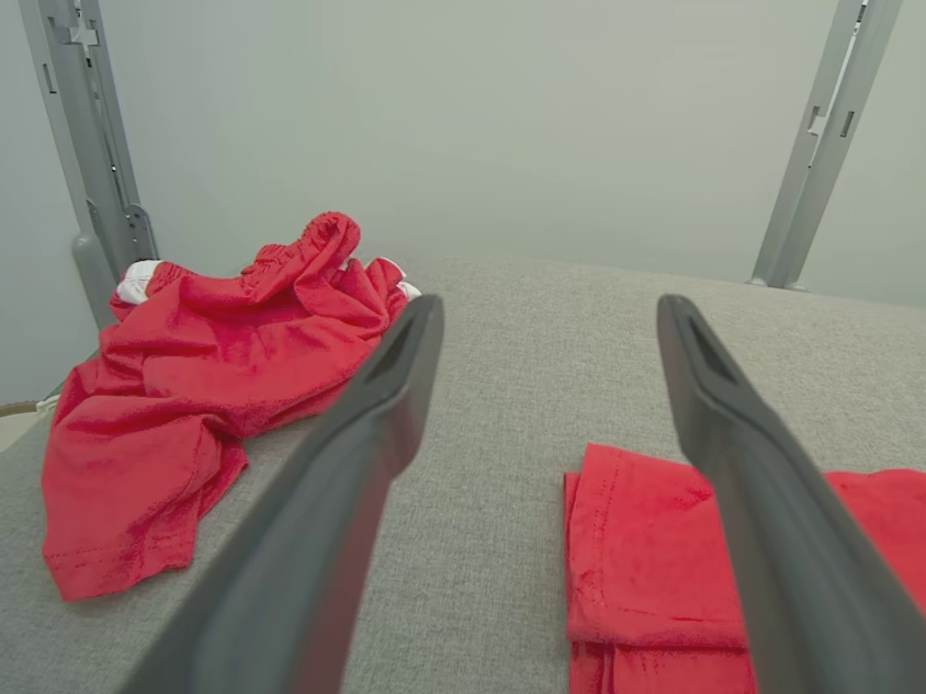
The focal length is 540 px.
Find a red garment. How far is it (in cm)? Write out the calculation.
Pixel: (238, 366)
Opposite edges: (42, 554), (343, 215)
Span in pixels = √((343 − 42)² + (554 − 215)²) = 453 px
True span ≈ 23.8 cm
Depth = focal length × true span / span in pixels = 540 × 23.8 / 453 = 28.4 cm
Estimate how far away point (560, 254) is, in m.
0.83
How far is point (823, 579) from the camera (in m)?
0.06
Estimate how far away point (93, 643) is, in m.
0.20
